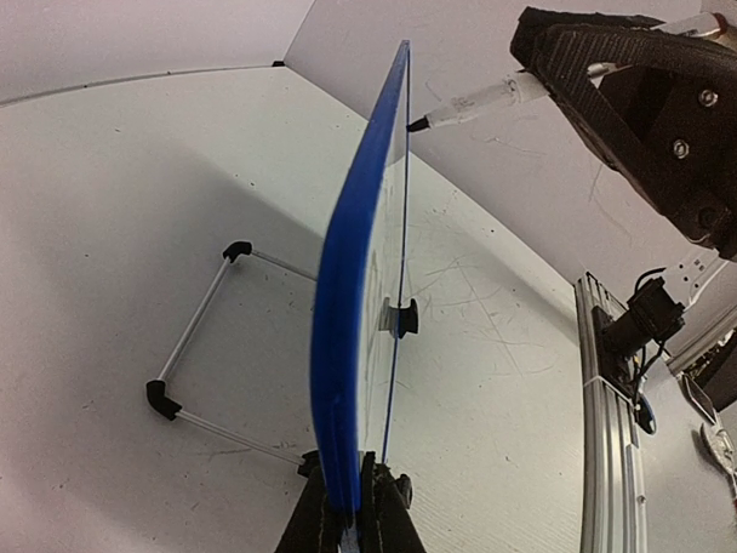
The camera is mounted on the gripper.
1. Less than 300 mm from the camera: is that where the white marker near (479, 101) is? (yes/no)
yes
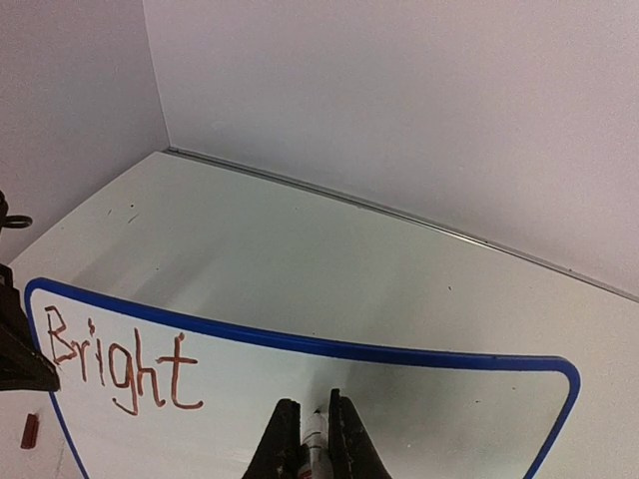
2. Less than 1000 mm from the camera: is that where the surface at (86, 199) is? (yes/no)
yes
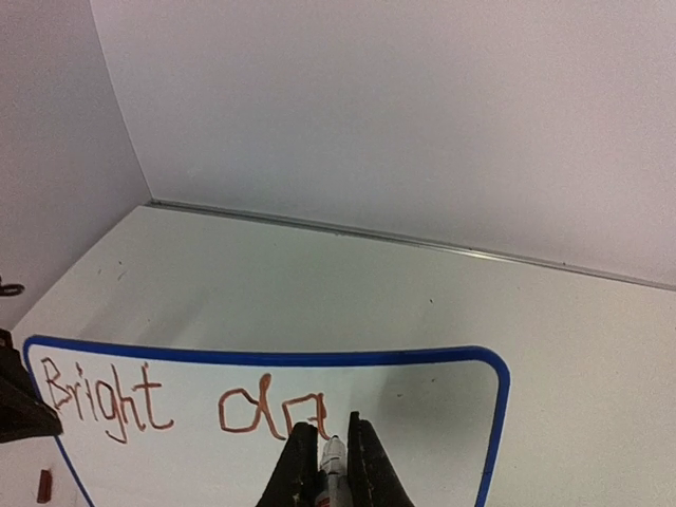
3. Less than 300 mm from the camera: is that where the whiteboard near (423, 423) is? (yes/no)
yes
